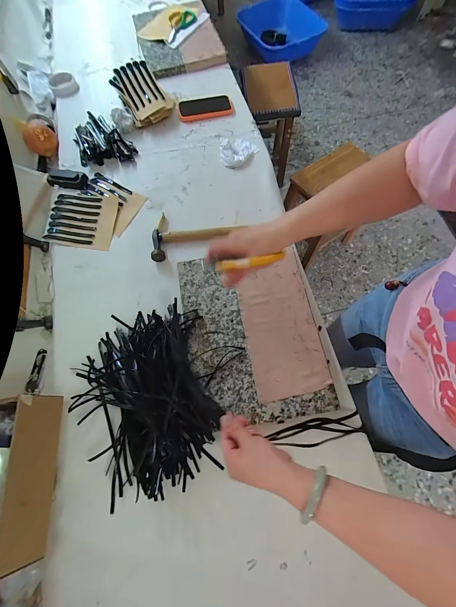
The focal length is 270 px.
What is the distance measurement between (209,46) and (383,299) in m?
1.026

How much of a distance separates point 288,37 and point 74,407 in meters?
2.788

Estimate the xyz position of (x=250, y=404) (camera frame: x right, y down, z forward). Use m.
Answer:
(0.044, 0.198, 0.523)

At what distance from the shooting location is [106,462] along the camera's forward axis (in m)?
0.517

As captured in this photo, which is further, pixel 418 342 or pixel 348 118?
pixel 348 118

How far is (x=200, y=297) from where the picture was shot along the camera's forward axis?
0.608 meters

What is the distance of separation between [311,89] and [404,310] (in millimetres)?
2416

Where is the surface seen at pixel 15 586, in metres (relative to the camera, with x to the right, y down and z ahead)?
(-0.367, 0.491, 0.464)

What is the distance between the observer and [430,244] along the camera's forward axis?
58.33 inches

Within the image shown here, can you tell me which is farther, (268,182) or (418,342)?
(268,182)

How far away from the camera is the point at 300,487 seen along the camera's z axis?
336mm

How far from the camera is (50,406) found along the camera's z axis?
532mm

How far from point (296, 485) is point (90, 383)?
0.431 meters

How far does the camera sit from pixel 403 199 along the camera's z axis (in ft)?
1.227

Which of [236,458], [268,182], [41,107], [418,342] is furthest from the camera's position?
[41,107]

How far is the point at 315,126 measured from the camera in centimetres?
190.0

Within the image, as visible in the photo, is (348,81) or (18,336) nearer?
(18,336)

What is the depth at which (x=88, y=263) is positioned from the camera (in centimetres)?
67.8

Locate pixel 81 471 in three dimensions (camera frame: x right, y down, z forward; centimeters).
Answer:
(-27.9, 32.1, 51.1)

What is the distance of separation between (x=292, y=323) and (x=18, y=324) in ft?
2.049

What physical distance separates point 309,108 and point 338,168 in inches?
47.87

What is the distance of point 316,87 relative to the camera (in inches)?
82.10

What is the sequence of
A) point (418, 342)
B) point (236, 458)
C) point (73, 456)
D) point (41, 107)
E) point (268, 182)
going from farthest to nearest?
point (41, 107) > point (268, 182) > point (73, 456) > point (236, 458) > point (418, 342)
